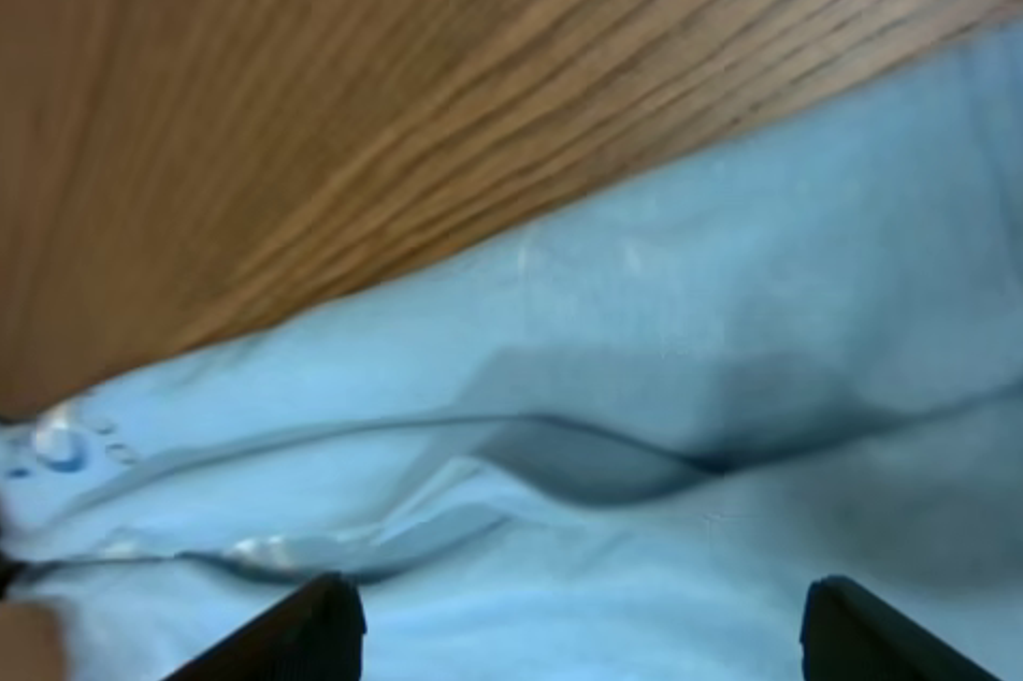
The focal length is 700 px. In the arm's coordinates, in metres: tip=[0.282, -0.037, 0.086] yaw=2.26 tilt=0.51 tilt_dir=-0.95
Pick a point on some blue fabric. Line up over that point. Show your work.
Blue fabric: pixel (817, 361)
Where the gripper would land: (774, 364)
Error right in the picture ≈ 0.010 m
Error up in the picture ≈ 0.003 m
Picture right, in the arm's axes = (cos(yaw), sin(yaw)) = (cos(2.26), sin(2.26)) = (-0.636, 0.772)
Picture up, in the arm's axes = (-sin(yaw), cos(yaw)) = (-0.772, -0.636)
Move = error right * picture right + error up * picture up = 0.010 * (-0.636, 0.772) + 0.003 * (-0.772, -0.636) = (-0.009, 0.006) m
Target = tip + move = (0.282, -0.037) + (-0.009, 0.006) = (0.273, -0.031) m
Distance to move = sqrt((-0.009)^2 + 0.006^2) = 0.011 m
Lined up before moving (within 0.02 m)? 0.011 < 0.02, so yes
